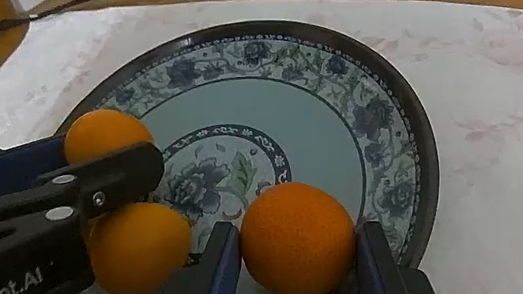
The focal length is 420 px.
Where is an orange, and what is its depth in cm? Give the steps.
Location: (297, 242)
Edge pixels: (245, 215), (349, 267)
Size in pixels = √((349 − 245)² + (267 − 215)²) = 116 px
True size ≈ 3.3 cm
Distance = focal length × true size ÷ size in pixels = 420 × 3.3 ÷ 116 = 11.9 cm
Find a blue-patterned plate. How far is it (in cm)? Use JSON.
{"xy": [244, 108], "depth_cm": 18.8}
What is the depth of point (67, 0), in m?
0.353
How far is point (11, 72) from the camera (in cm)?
27.6
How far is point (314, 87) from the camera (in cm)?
18.6
